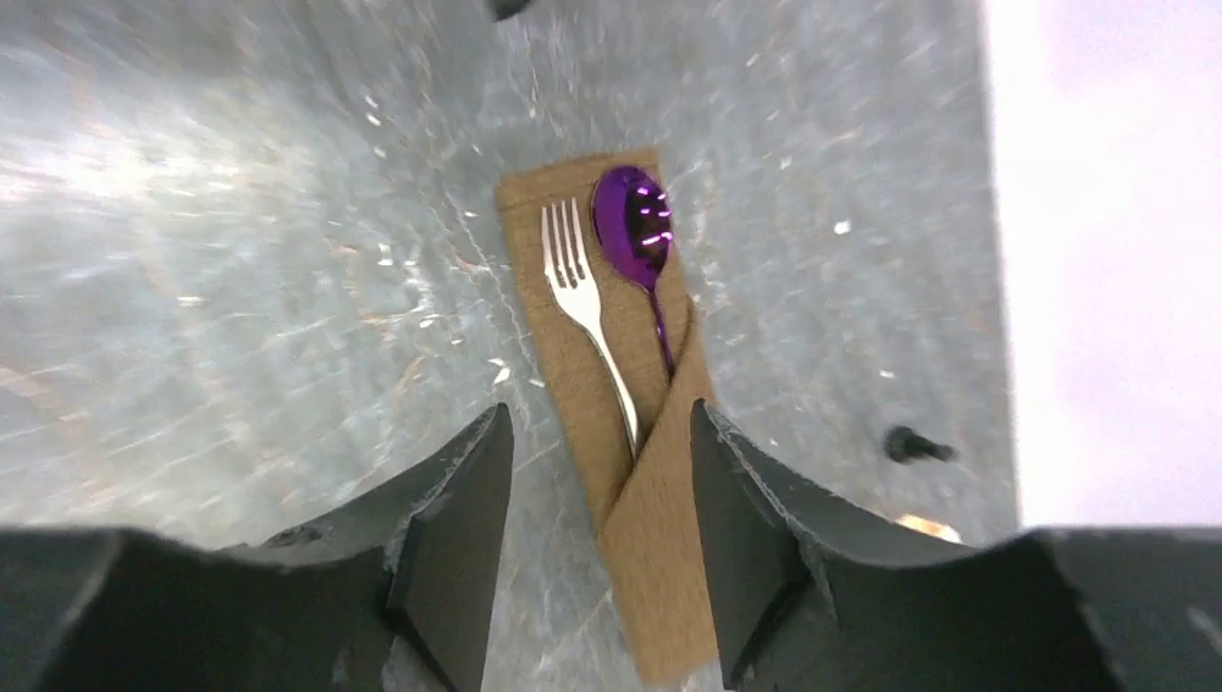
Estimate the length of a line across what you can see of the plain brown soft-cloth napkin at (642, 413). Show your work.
Physical size ≈ 7.8 cm
Opposite edges: (566, 434), (713, 395)
Size in the image = √((713 − 566)² + (434 − 395)²) = 152 px
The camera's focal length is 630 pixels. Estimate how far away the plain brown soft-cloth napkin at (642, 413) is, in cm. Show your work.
Distance from the camera = focal length × physical size / size in the image = 630 × 7.8 / 152 = 32.3 cm
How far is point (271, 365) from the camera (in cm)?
25.4
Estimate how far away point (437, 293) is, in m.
0.280
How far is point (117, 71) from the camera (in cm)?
23.0
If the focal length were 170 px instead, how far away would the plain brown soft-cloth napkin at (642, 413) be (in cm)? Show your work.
Distance from the camera = focal length × physical size / size in the image = 170 × 7.8 / 152 = 8.7 cm
